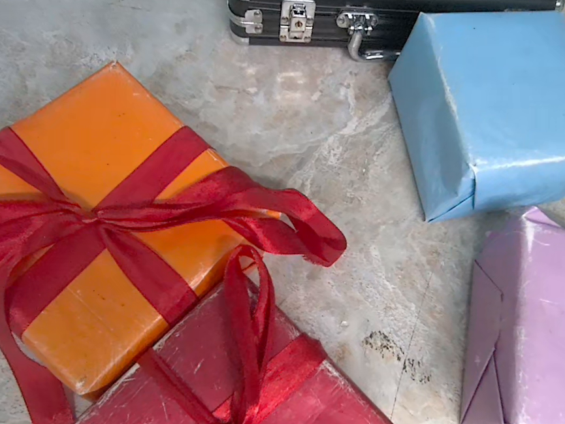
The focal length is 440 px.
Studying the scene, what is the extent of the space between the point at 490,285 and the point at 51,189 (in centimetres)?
28.0

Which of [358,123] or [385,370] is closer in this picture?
[385,370]

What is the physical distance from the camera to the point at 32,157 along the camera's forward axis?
10.50 inches

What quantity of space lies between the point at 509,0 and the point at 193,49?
27.6 centimetres

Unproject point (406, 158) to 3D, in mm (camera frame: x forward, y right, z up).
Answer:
(378, 110, 43)

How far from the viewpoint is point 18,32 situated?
398 millimetres

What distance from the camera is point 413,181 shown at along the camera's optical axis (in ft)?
1.213

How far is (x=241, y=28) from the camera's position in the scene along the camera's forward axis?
38.8 centimetres

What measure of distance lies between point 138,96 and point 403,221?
209 millimetres

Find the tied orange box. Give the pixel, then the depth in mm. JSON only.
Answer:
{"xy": [96, 129], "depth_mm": 277}

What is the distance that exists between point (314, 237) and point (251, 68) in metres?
0.180

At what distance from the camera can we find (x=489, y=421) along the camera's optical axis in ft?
0.830

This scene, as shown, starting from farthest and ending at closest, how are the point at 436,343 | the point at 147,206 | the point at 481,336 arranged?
1. the point at 436,343
2. the point at 481,336
3. the point at 147,206

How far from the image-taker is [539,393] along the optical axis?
23.0cm

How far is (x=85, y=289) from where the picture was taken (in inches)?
9.42

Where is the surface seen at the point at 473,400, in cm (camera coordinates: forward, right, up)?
(27.8, 13.3, -12.3)

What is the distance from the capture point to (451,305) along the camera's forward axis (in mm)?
329

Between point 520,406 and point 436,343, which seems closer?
point 520,406

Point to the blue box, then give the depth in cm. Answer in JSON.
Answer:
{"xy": [501, 114], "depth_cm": 30.3}
